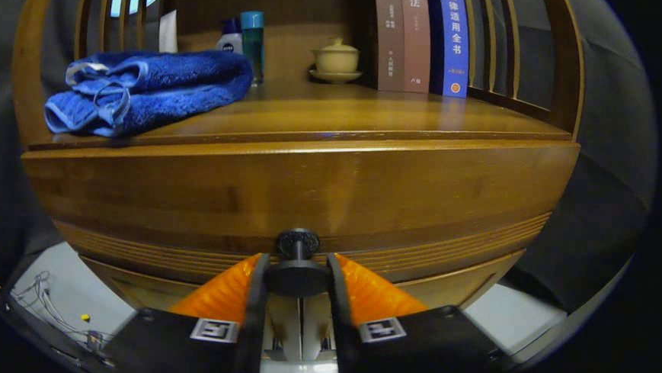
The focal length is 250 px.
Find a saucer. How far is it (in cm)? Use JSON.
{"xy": [336, 78], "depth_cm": 34.8}
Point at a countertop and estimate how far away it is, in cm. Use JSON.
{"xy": [356, 114], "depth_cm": 16.3}
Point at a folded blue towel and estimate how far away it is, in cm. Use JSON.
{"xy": [147, 90], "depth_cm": 14.9}
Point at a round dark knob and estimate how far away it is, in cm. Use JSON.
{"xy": [298, 263], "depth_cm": 10.9}
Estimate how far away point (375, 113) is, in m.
0.17
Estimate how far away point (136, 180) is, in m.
0.13
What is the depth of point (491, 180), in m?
0.13
